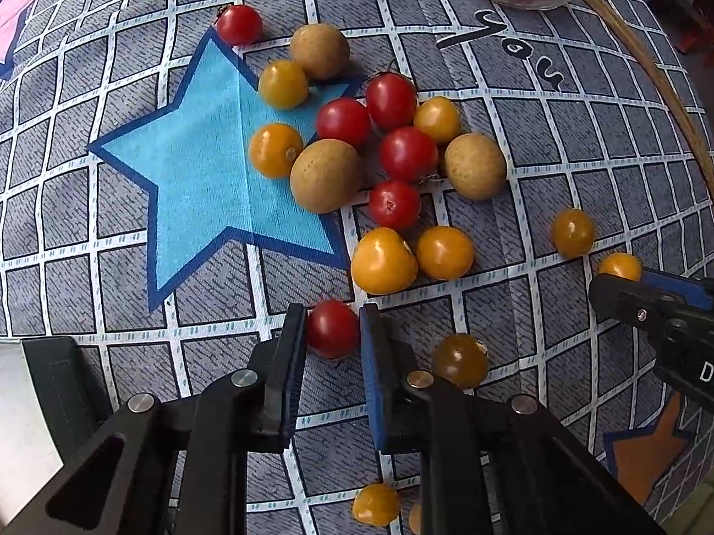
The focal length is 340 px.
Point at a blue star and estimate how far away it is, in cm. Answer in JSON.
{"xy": [185, 152], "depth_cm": 14.1}
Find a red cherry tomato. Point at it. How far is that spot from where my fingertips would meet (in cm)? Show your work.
Where the fingertips would meet: at (333, 315), depth ≈ 13.1 cm
Red cherry tomato: at (331, 326), depth ≈ 11.4 cm
Ahead = object depth - fingertip depth = 11.4 - 13.1 = -1.7 cm
Right of the fingertips ≈ -0.1 cm
Down from the fingertips ≈ 0.0 cm
Straight-line distance = √(ahead² + right² + down²) = √((-1.7)² + (-0.1)² + 0.0²) = 1.7 cm
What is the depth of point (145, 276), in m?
0.131
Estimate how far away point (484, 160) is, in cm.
12.1
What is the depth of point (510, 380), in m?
0.128
